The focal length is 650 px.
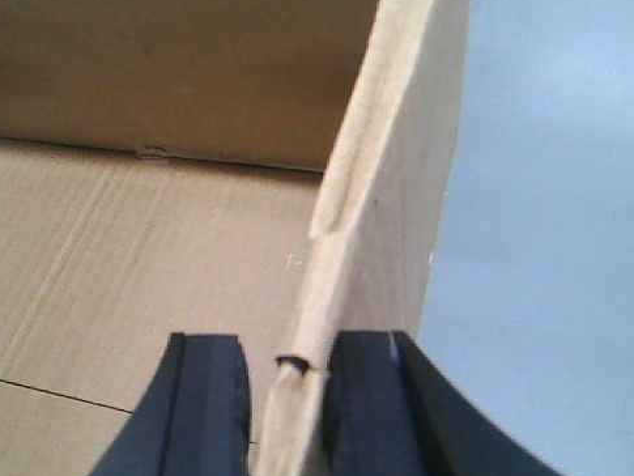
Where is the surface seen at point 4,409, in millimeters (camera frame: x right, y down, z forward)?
(-151, 83, 312)

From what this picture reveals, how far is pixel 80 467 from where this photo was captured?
0.294 metres

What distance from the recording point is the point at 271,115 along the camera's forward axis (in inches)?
12.68

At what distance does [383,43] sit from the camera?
0.411ft

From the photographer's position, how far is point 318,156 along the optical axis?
13.45 inches

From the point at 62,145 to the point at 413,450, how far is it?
368 mm

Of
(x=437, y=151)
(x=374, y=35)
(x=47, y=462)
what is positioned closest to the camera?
(x=374, y=35)

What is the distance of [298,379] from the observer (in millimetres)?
103

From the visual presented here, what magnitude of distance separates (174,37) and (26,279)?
160 mm

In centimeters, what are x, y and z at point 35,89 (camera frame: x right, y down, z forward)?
(-15.6, -8.2, 34.9)

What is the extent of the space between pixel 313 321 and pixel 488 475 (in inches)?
1.57

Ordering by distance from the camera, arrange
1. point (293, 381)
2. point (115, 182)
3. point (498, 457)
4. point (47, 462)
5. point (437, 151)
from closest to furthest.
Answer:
point (498, 457) < point (293, 381) < point (437, 151) < point (47, 462) < point (115, 182)

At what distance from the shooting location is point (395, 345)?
108mm

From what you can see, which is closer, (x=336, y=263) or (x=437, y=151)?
(x=336, y=263)

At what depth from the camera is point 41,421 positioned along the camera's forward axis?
0.305m

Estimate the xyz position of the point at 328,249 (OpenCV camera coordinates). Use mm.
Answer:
(2, 2, 110)

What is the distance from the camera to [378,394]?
0.096 metres

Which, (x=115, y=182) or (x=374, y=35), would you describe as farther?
(x=115, y=182)

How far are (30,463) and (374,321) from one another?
0.732 ft

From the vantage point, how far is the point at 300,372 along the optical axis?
4.08 inches

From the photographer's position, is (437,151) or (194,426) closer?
(194,426)

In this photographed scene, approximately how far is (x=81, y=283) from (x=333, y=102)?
6.50 inches

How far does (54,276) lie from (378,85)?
0.918 ft
